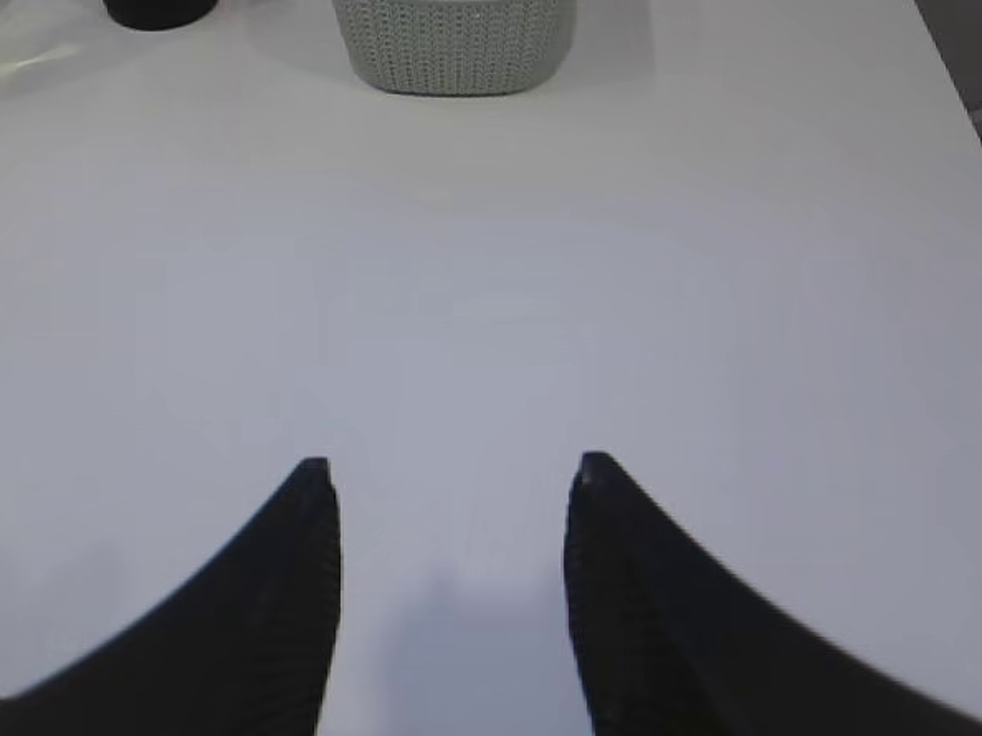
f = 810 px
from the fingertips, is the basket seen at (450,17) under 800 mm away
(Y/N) Y.
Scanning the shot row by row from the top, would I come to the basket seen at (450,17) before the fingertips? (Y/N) Y.
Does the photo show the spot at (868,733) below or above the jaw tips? Below.
